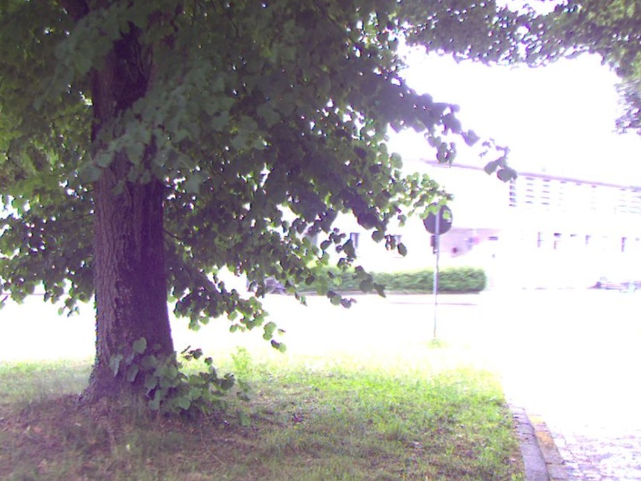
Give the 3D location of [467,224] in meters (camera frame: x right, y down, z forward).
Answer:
(9.73, -1.03, 56.33)

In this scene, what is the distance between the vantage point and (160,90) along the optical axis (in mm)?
5152

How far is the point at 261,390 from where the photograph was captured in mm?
8454

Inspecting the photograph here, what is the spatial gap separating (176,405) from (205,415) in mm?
618

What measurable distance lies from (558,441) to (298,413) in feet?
7.96

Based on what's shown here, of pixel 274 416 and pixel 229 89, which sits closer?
pixel 229 89

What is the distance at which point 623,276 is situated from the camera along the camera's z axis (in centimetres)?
6396

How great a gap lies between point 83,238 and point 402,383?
4331mm

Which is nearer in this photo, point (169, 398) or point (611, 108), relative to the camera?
point (169, 398)

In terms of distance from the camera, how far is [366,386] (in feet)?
30.3

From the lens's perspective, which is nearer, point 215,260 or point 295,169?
point 295,169

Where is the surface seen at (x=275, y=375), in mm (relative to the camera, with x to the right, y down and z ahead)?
(-565, 1589, 9837)

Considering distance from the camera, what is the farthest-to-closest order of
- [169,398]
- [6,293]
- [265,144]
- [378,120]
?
[6,293], [169,398], [265,144], [378,120]

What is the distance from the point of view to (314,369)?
1045 cm

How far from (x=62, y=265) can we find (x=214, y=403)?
189 centimetres

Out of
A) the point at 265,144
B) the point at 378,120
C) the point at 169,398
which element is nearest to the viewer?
the point at 378,120

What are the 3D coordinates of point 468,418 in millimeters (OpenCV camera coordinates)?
(1435, 1697, 8133)

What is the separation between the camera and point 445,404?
878 cm

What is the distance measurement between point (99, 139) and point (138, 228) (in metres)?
1.24

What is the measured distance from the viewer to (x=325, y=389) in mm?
8956

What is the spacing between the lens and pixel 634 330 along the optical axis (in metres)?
20.6

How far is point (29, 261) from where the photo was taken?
7.68 metres

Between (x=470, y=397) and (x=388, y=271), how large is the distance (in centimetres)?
3057
